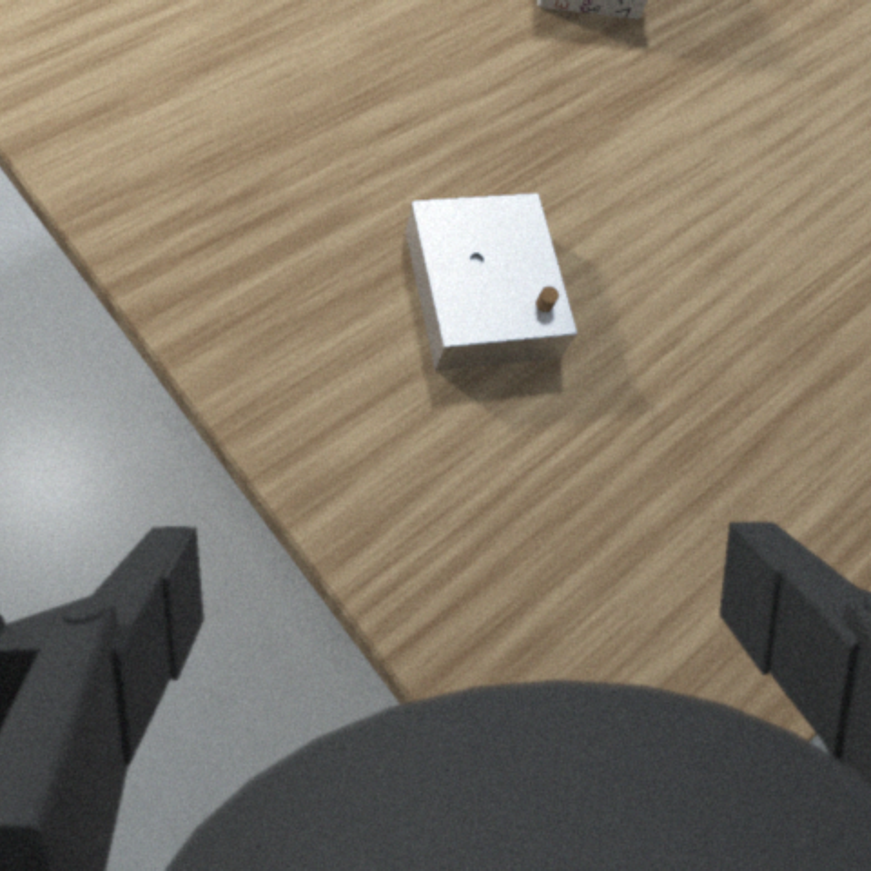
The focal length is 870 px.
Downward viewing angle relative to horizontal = 66 degrees
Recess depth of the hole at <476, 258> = 0.3 cm
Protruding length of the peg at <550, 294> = 0.9 cm
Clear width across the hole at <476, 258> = 0.8 cm
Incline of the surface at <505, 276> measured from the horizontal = 0 degrees
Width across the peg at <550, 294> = 0.9 cm
